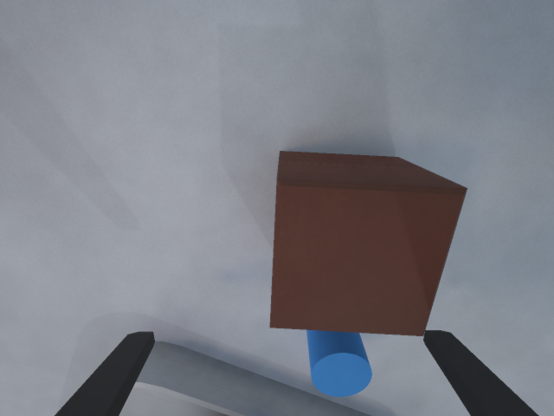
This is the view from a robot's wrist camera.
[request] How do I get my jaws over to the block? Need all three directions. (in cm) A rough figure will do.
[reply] Move 1 centimeter to the right, 4 centimeters up and 2 centimeters back.
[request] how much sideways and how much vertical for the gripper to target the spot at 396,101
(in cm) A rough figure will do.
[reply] Slide 4 centimeters to the right and 7 centimeters up.
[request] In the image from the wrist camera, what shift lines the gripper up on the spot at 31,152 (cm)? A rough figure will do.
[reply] It needs 9 centimeters to the left and 6 centimeters up.
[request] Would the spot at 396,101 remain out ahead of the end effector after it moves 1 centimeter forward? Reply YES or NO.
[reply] YES
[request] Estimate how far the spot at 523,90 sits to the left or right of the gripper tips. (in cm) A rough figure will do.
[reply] Roughly 8 centimeters to the right for the spot at 523,90.
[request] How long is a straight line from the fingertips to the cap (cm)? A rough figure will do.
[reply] Roughly 2 centimeters.
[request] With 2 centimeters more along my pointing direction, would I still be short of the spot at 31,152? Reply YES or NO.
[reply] YES
